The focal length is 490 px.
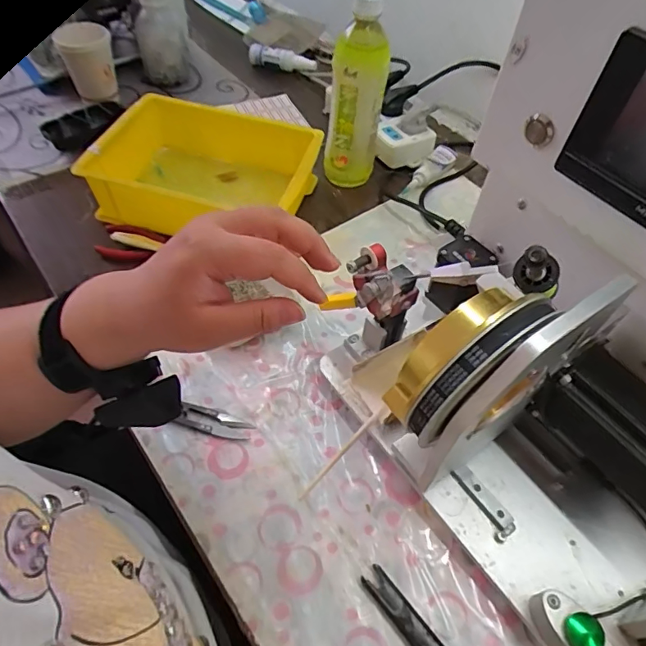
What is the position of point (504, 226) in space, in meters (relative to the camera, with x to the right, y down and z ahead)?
(0.159, -0.084, 0.426)

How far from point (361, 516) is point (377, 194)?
41.6cm

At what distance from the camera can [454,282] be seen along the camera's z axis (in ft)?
1.117

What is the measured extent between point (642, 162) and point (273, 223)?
0.452 meters

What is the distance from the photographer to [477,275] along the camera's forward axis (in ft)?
1.072

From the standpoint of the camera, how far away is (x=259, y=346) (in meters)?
0.490

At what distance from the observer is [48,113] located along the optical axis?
0.702m

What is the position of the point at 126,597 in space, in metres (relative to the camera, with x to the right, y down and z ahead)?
(-0.108, 0.151, 0.267)

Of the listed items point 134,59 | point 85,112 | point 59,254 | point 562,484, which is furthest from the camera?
point 134,59

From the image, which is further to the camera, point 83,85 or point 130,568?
point 83,85

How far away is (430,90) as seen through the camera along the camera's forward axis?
704 mm

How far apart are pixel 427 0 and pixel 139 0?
42.3 cm

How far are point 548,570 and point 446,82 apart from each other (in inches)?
24.74

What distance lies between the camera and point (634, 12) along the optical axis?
0.875 feet

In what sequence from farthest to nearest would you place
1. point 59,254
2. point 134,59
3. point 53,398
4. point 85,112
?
point 134,59 > point 85,112 > point 59,254 > point 53,398

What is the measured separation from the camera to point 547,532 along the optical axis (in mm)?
382

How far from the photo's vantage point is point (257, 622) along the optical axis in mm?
355

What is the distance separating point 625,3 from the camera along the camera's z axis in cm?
26.5

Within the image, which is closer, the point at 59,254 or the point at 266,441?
the point at 266,441

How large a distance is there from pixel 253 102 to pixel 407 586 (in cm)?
69.4

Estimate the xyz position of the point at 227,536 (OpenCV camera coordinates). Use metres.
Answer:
(-0.075, 0.168, 0.384)

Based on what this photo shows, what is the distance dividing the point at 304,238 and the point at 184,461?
0.245 meters

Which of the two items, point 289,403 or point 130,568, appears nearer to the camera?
point 130,568
